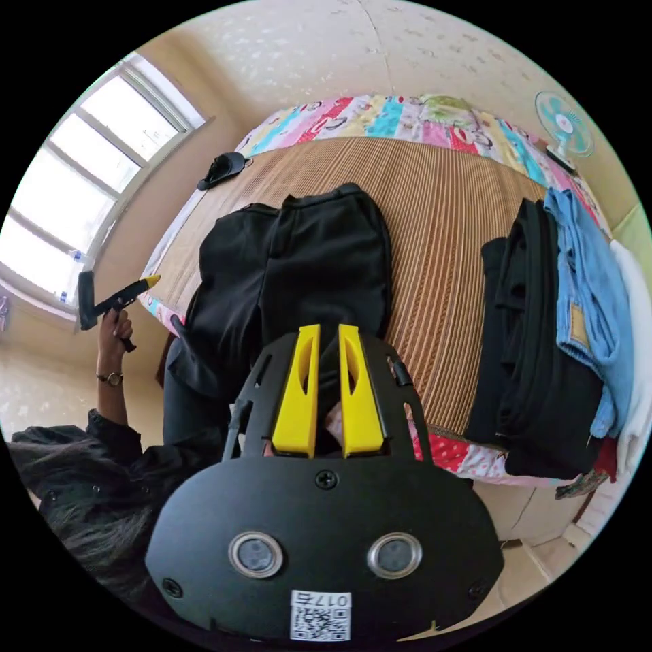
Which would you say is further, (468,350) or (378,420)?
(468,350)

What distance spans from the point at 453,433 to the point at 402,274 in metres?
0.276

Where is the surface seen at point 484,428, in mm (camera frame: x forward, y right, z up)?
(181, 217, -137)

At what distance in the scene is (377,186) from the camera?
1.271 ft

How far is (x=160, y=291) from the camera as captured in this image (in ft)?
1.811

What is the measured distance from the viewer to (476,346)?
25.0 cm

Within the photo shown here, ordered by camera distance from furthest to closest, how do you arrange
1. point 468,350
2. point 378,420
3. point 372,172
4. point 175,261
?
point 175,261, point 372,172, point 468,350, point 378,420

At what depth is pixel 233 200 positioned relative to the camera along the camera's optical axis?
0.564m

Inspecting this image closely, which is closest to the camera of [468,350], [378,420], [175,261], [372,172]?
[378,420]

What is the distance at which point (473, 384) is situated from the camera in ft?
0.776

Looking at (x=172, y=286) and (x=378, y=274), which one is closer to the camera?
(x=378, y=274)

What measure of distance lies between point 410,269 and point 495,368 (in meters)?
0.214

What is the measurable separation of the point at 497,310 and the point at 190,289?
0.722m

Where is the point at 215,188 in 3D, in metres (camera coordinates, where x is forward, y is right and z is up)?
(0.660, -0.508, 0.635)

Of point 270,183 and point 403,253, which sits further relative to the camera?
point 270,183

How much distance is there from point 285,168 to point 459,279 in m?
0.643

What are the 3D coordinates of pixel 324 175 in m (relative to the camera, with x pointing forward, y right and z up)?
(0.451, -0.005, 0.434)

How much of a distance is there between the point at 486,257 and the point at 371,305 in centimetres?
23.1

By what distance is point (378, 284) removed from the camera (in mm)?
305

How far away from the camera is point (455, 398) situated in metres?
0.238

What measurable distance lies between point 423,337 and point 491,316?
118 millimetres

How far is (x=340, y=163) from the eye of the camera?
45.0cm

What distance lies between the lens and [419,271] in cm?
30.7
